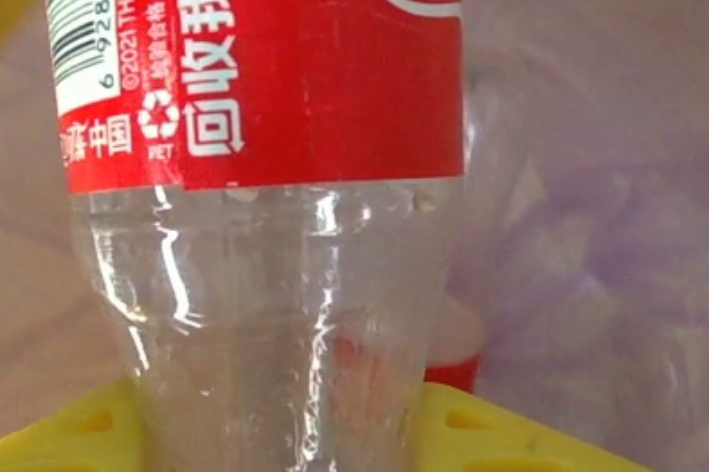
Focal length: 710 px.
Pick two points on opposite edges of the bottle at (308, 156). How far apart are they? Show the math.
True size ≈ 4.7 cm
Opposite edges: (64, 160), (464, 155)
Size in pixels = sqrt((464 - 64)^2 + (160 - 155)^2) = 400 px
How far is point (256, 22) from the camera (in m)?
0.069
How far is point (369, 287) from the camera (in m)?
0.075
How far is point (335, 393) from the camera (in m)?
0.072
